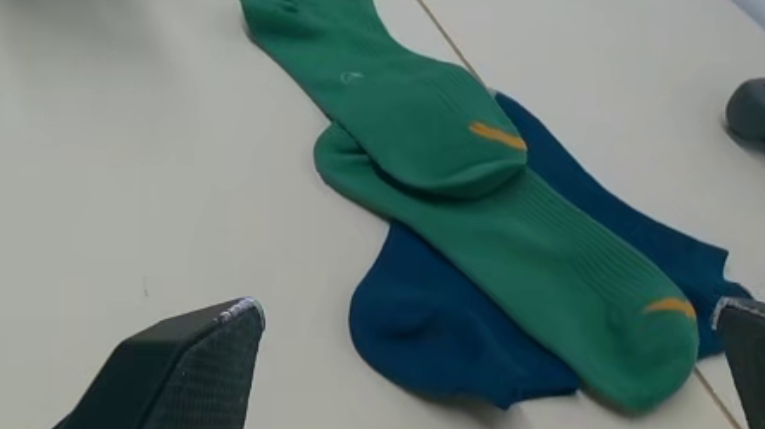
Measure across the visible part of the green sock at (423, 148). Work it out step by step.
Real size: about 30.3 cm
Edge pixels: (243, 7), (693, 360)
Size in pixels = sqrt((693 - 243)^2 + (360 - 7)^2) = 572 px
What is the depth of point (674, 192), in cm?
42.8
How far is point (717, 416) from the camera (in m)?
0.310
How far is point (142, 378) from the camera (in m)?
0.069
